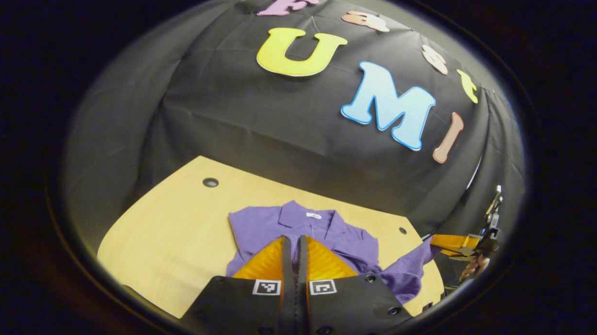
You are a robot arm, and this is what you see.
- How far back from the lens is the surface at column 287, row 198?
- 56.0 centimetres.
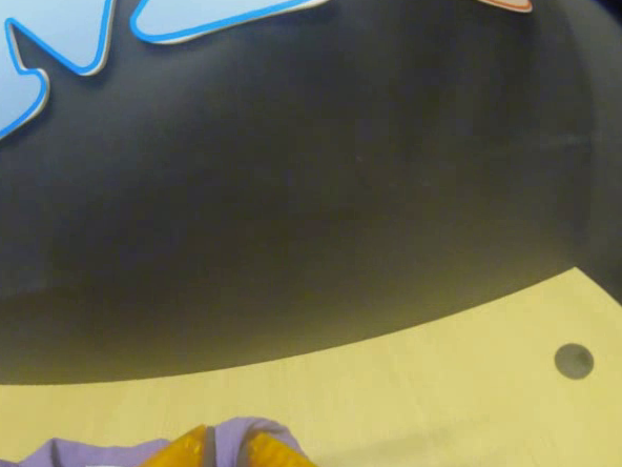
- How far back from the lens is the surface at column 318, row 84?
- 23.4 centimetres.
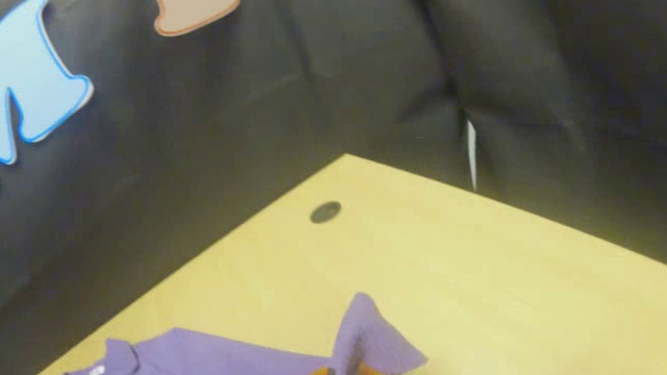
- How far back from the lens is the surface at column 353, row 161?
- 67.7 centimetres.
